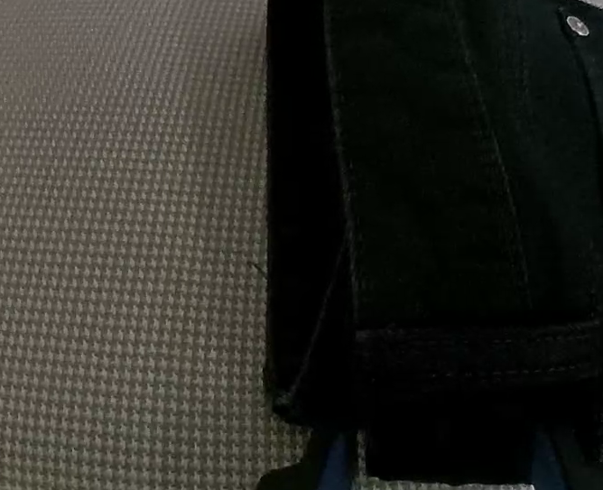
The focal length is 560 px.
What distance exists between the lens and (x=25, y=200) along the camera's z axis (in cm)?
15.8

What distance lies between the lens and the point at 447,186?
12.7 centimetres

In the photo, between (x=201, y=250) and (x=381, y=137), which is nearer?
(x=381, y=137)

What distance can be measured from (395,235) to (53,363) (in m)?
0.096

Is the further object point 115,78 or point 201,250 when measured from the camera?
point 115,78

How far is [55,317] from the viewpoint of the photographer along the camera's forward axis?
0.472ft

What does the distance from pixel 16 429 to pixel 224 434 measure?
5.8 cm

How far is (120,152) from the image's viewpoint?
0.169 m

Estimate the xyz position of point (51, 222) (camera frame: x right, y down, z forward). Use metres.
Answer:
(-0.076, -0.008, 0.156)

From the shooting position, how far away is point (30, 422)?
0.428 feet

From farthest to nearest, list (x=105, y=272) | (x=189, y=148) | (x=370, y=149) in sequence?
(x=189, y=148), (x=105, y=272), (x=370, y=149)

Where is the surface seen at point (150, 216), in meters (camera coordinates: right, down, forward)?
(-0.045, -0.009, 0.160)

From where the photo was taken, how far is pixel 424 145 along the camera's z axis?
131 millimetres

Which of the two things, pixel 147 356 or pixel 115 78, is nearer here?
pixel 147 356

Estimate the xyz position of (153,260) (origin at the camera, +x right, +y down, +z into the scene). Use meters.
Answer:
(-0.042, 0.004, 0.154)

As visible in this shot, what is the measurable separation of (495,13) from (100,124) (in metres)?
0.135

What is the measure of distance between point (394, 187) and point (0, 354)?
11.5 centimetres

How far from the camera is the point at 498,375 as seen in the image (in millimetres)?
109

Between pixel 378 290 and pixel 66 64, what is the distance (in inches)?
5.68

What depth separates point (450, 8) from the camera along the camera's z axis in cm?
15.5

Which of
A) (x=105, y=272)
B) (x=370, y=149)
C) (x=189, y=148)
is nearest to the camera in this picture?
(x=370, y=149)

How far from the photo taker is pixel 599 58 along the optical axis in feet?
0.594

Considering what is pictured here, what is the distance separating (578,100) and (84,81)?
0.171 meters
